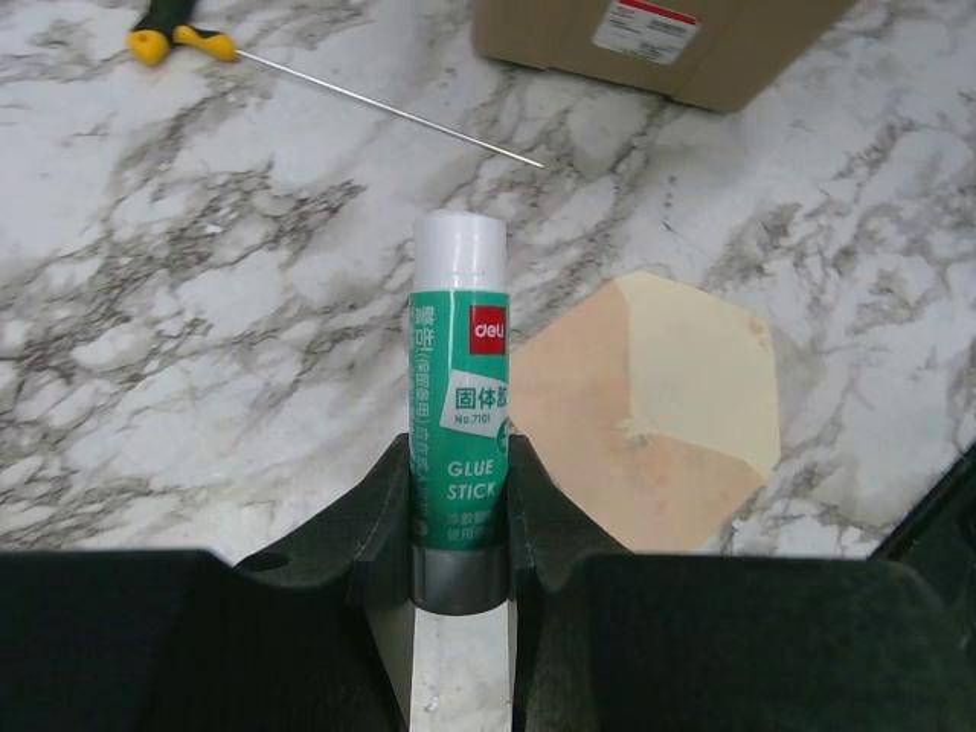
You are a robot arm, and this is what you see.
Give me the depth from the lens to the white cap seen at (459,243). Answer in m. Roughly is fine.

roughly 0.11 m

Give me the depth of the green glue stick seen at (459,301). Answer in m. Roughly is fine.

roughly 0.11 m

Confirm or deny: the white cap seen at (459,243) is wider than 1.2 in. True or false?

false

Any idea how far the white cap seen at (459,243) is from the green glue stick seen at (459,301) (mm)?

roughly 11 mm

